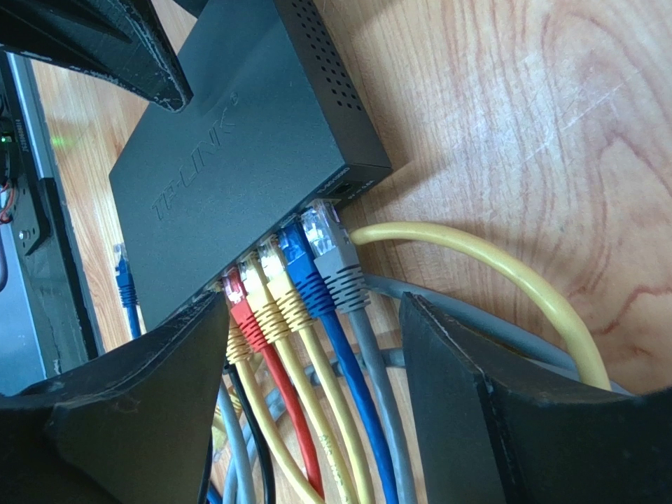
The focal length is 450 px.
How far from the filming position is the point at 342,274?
0.153 metres

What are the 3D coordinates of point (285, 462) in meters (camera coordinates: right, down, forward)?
(-0.021, 0.088, 0.187)

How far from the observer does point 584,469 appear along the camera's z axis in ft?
0.172

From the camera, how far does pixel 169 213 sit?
0.214m

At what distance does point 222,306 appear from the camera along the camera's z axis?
0.138 m

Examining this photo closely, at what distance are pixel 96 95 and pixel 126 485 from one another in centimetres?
31.6

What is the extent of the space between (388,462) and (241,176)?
0.387 feet

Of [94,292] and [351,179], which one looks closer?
[351,179]

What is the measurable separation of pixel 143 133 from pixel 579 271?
0.668 feet

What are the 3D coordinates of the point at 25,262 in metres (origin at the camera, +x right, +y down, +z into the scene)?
(-0.330, 0.011, 0.460)

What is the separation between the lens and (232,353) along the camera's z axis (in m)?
0.196

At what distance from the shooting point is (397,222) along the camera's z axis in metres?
0.156

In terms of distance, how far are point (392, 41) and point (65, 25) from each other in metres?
0.112

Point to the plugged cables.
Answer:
[313, 305]

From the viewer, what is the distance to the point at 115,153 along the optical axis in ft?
1.003

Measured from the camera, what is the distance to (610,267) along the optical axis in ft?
0.410

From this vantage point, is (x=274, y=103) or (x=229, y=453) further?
(x=229, y=453)

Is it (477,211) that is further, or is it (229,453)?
(229,453)
